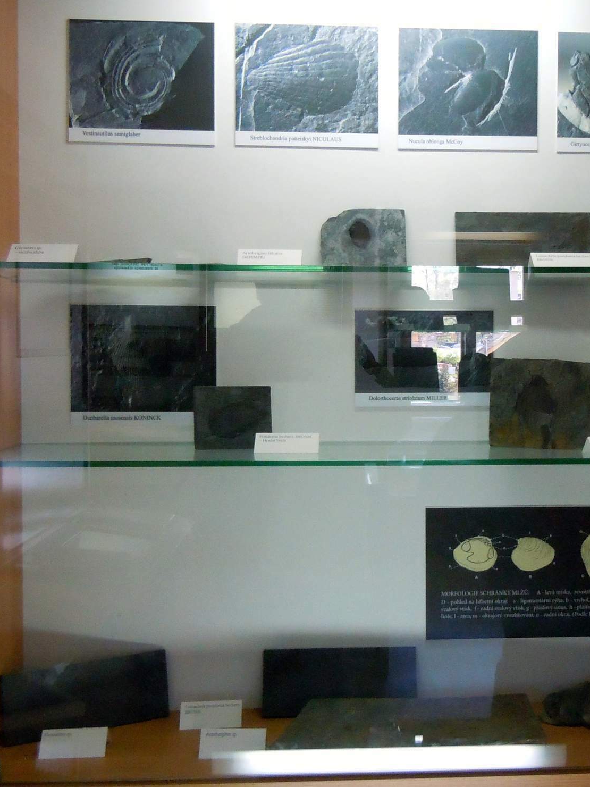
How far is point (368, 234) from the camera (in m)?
1.161
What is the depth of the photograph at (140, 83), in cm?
134.6
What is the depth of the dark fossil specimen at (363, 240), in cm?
117.4
